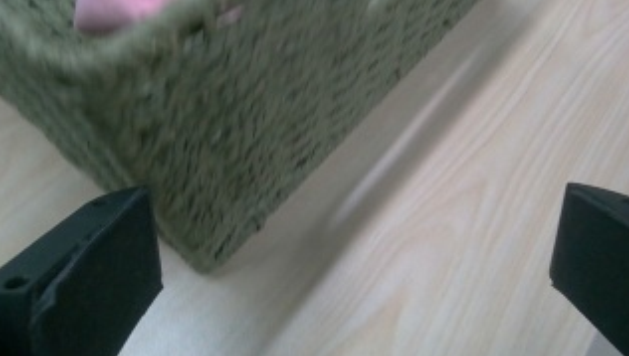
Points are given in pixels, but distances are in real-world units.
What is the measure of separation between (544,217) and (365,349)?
105 millimetres

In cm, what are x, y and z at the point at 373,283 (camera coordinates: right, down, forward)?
(2.4, 4.4, 18.0)

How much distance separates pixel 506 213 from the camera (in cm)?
20.1

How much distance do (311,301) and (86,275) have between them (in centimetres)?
11.8

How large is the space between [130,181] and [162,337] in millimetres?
84

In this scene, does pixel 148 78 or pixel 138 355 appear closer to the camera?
pixel 148 78

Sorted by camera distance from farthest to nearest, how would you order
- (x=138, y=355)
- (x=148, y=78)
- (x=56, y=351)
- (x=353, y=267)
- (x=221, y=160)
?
(x=353, y=267) > (x=138, y=355) > (x=221, y=160) > (x=148, y=78) > (x=56, y=351)

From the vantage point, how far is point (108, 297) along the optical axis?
0.07m

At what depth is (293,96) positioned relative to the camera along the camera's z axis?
0.463 ft

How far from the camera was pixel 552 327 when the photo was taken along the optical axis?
176 mm

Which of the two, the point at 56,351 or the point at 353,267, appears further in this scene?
the point at 353,267

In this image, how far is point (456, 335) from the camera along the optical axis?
172mm

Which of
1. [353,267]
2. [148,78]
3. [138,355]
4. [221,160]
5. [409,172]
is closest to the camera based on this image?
[148,78]

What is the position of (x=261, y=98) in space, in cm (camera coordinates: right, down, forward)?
(-1.5, -2.3, 12.4)

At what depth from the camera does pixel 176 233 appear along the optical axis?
0.436 feet

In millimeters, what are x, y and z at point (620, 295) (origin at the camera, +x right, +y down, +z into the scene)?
(53, 20, 75)

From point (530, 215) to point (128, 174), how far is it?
176mm

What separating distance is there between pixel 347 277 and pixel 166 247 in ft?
0.25

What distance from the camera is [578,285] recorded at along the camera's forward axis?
0.09 metres

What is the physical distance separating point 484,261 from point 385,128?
0.08 m

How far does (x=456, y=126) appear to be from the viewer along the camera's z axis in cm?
22.4

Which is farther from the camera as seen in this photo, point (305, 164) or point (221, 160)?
point (305, 164)

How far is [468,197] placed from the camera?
0.666ft
